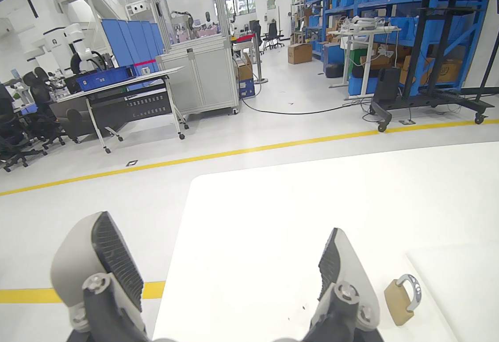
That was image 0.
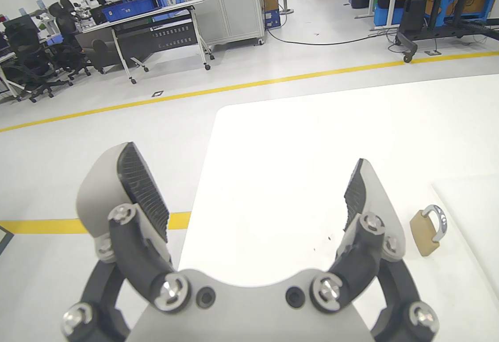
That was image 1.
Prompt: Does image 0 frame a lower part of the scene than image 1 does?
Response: No

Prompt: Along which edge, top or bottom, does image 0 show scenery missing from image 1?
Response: Top

